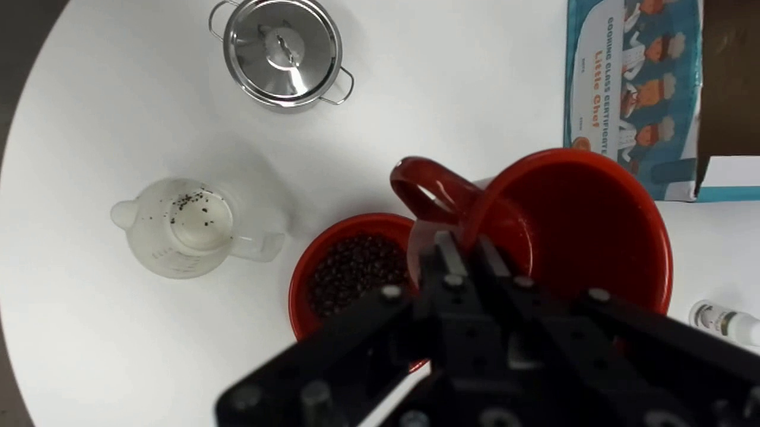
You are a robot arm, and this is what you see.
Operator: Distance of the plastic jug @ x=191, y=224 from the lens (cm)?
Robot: About 42.5 centimetres from the camera.
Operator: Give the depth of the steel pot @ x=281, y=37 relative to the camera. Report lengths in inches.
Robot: About 14.4 inches from the camera.
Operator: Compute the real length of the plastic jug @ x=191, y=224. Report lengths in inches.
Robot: Around 5.6 inches, longest side.
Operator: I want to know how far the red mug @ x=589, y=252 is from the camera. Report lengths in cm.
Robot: Approximately 20.6 centimetres.
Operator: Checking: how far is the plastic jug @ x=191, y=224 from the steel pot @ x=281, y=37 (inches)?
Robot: It's about 7.8 inches.
